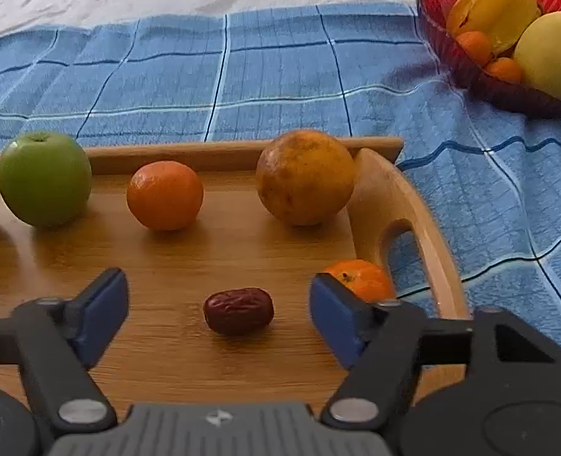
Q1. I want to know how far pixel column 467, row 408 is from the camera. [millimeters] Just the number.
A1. 61

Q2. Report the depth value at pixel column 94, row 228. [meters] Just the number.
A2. 0.261

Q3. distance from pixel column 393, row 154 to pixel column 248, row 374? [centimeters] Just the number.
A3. 17.1

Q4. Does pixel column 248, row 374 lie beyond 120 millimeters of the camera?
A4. yes

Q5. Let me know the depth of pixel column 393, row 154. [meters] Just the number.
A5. 0.295

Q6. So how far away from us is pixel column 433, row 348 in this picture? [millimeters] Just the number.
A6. 87

